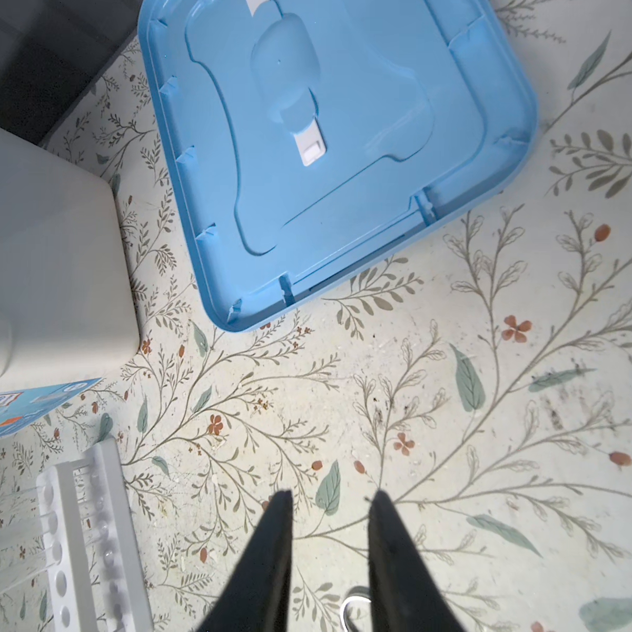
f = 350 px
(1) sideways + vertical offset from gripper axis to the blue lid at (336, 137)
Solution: The gripper should go 0.7 centimeters right and 7.6 centimeters up.
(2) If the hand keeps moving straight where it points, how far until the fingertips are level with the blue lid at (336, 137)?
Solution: 20.1 centimeters or so.
